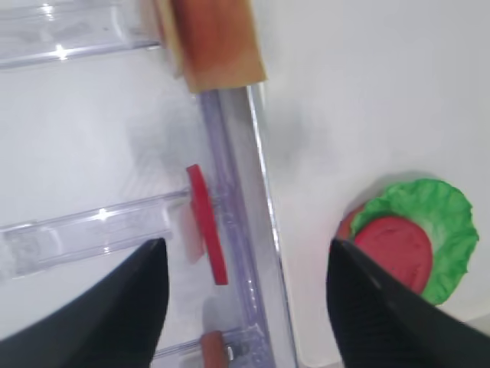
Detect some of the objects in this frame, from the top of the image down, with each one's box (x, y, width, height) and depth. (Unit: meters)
- clear plastic organizer: [0, 1, 276, 367]; 0.264 m
- red flat plastic piece: [187, 165, 41, 120]; 0.216 m
- green toy lettuce: [351, 179, 128, 125]; 0.312 m
- red flat plastic piece: [354, 216, 79, 78]; 0.305 m
- red flat plastic piece: [200, 331, 29, 37]; 0.287 m

